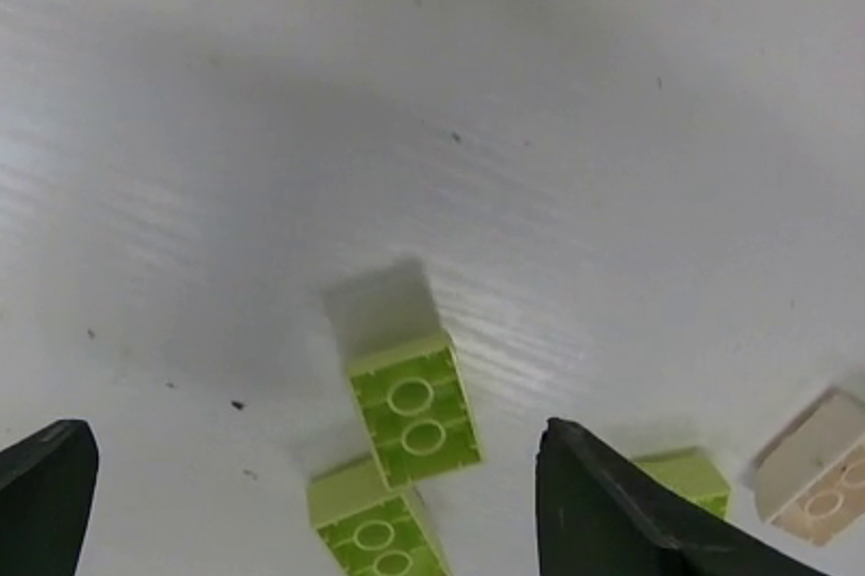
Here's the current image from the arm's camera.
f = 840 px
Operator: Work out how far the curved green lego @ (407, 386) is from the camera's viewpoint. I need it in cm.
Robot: approximately 24 cm
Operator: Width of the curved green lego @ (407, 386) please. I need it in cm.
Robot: approximately 3 cm
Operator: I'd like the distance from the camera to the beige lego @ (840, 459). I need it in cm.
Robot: approximately 27 cm
